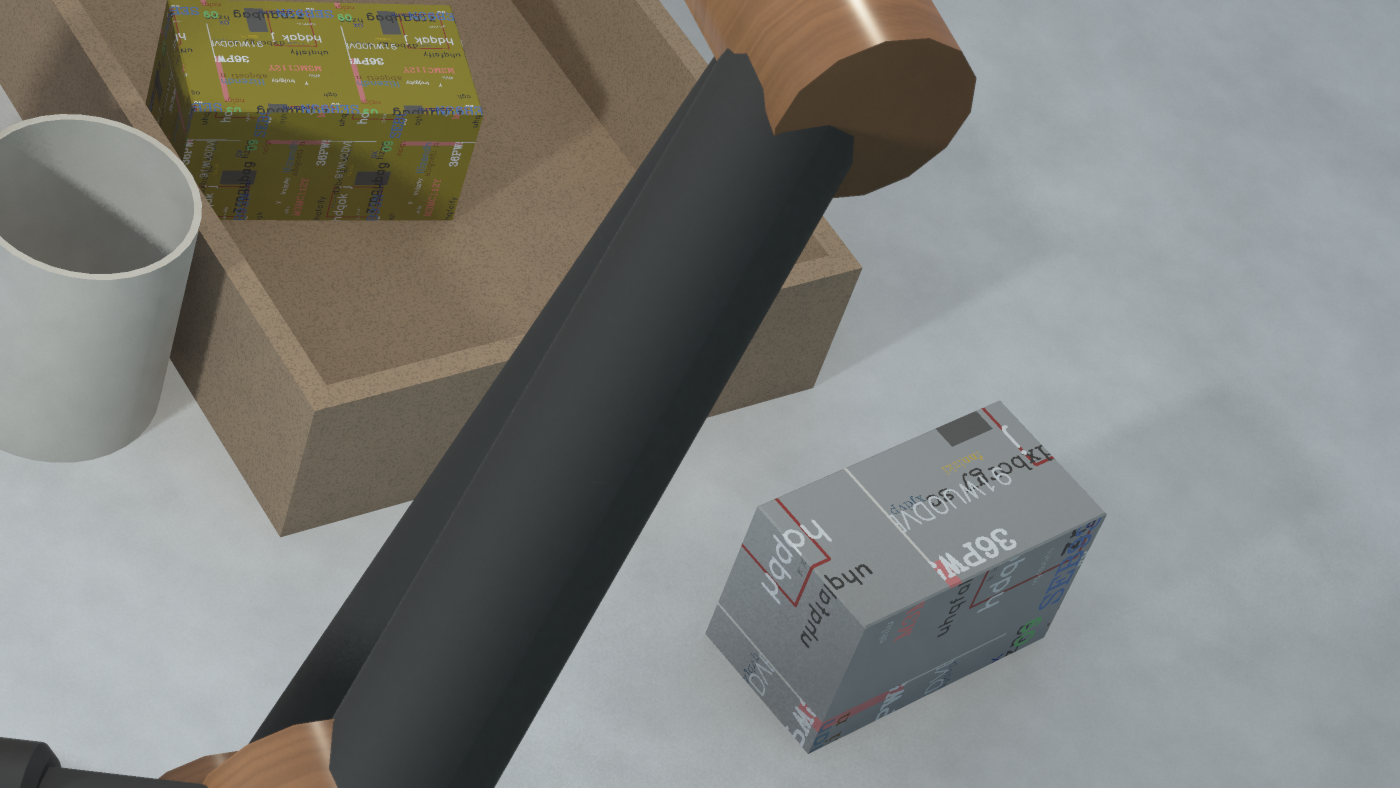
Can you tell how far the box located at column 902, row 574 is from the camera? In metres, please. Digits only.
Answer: 1.43
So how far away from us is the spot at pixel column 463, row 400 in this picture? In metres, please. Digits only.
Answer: 1.47
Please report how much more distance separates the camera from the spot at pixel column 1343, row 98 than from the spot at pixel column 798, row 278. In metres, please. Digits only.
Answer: 0.30
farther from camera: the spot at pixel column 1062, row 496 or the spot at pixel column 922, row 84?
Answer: spot at pixel column 1062, row 496
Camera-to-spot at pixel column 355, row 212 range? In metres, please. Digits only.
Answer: 1.59
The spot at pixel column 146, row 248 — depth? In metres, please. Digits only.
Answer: 1.49
